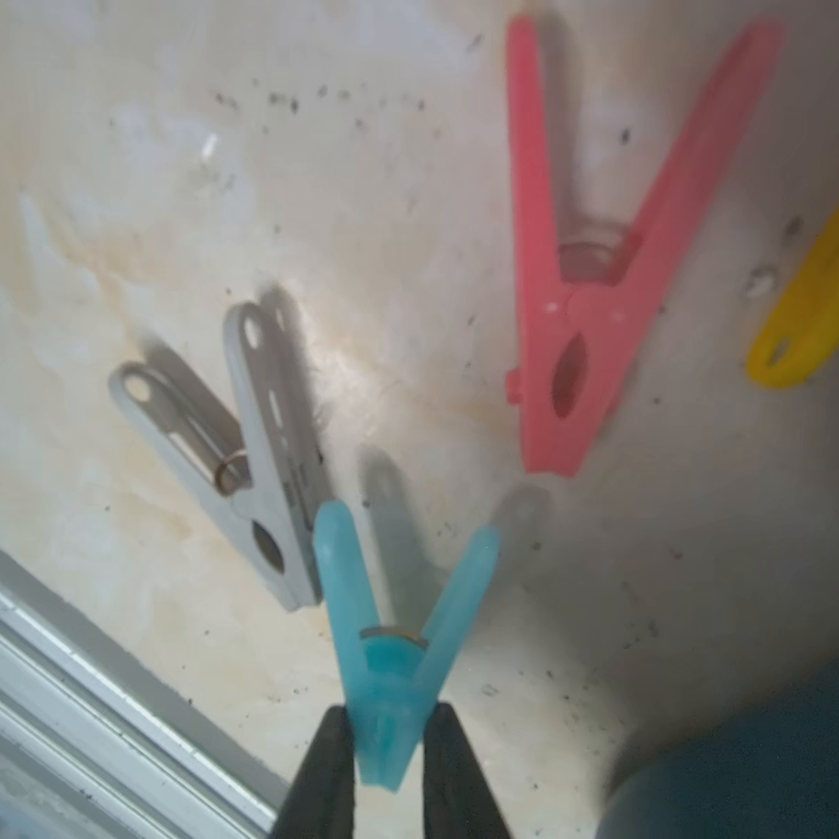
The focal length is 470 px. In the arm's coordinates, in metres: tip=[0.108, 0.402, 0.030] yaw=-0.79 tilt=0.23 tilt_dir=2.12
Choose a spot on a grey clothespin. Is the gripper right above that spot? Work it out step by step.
Grey clothespin: at (252, 465)
Spot straight below the gripper: (396, 704)
Error right in the picture: about -0.028 m
Error up in the picture: about 0.045 m
Picture right, in the arm's axes = (cos(yaw), sin(yaw)) = (cos(-0.79), sin(-0.79)) = (0.704, -0.710)
Picture up, in the arm's axes = (-sin(yaw), cos(yaw)) = (0.710, 0.704)
Move = error right * picture right + error up * picture up = -0.028 * (0.704, -0.710) + 0.045 * (0.710, 0.704) = (0.012, 0.052) m
Target = tip + move = (0.108, 0.402) + (0.012, 0.052) = (0.120, 0.454) m
Distance to move = sqrt(0.012^2 + 0.052^2) = 0.053 m
Lined up (within 0.02 m)? 0.053 >= 0.02, so no
